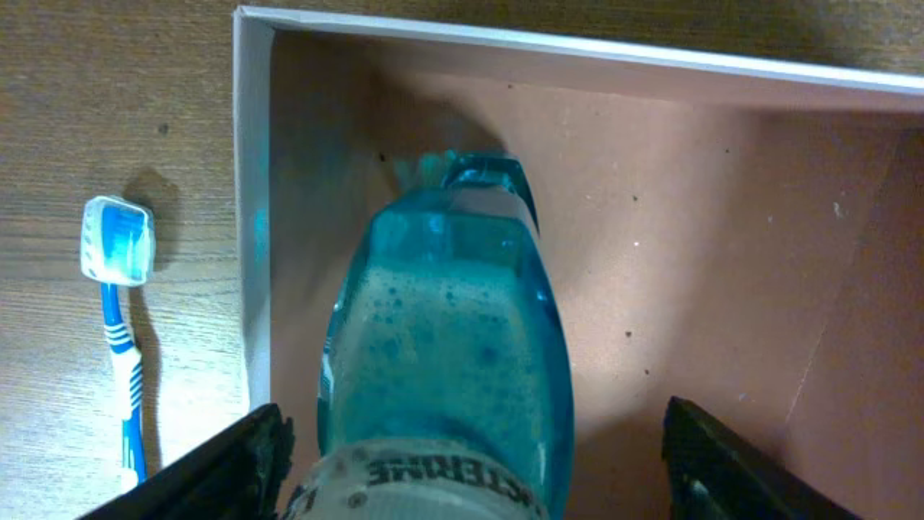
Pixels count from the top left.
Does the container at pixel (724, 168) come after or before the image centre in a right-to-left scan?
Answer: before
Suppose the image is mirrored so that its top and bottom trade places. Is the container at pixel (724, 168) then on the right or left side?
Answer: right
